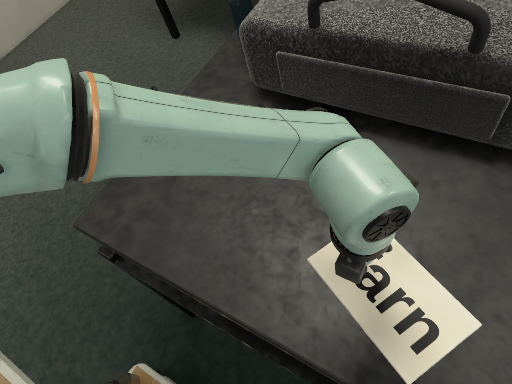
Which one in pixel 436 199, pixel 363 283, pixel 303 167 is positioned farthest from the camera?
pixel 436 199

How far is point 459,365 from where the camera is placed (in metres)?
0.675

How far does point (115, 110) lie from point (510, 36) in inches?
33.61

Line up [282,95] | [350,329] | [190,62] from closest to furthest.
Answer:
[350,329] → [282,95] → [190,62]

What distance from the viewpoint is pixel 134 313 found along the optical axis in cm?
165.2

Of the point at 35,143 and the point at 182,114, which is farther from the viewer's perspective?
the point at 182,114

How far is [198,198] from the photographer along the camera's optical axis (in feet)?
3.290

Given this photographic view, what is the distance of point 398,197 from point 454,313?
24.9 centimetres

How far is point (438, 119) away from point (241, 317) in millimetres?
648

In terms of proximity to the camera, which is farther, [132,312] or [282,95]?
[132,312]

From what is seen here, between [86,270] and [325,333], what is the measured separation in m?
1.467

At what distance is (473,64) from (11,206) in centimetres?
240.5

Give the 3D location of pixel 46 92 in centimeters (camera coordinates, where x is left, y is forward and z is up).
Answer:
(12.1, 21.1, 5.8)

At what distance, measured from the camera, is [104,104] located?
230 mm

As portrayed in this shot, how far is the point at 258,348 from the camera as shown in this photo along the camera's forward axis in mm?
835

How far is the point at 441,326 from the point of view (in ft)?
1.500

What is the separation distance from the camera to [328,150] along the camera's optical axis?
35.3cm

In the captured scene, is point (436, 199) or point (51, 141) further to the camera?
point (436, 199)

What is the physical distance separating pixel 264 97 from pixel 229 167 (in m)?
0.889

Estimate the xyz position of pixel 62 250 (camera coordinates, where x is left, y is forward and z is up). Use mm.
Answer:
(1021, 1925, -309)

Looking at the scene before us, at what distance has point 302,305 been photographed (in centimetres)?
79.2

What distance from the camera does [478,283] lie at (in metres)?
0.742

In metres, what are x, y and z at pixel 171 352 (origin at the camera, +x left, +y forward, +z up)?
(0.353, 1.526, -0.671)
